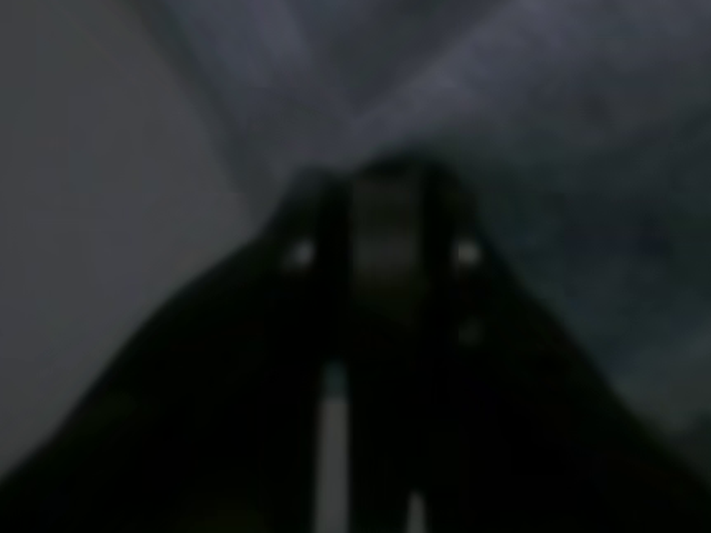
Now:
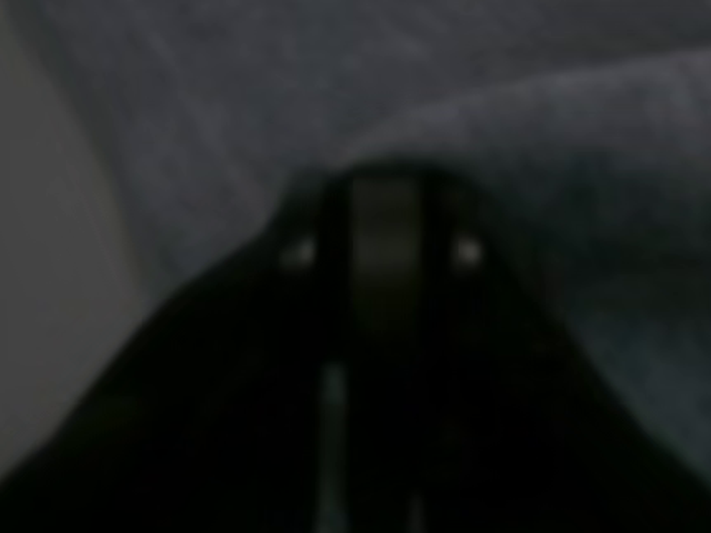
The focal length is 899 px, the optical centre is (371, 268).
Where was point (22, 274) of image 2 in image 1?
out of view
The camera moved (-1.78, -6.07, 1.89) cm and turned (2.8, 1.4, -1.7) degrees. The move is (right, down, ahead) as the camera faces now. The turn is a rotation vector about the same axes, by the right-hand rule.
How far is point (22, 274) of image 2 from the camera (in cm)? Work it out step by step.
Match in image 1: out of view, so can't triangulate
Estimated depth ≈ 19.4 cm
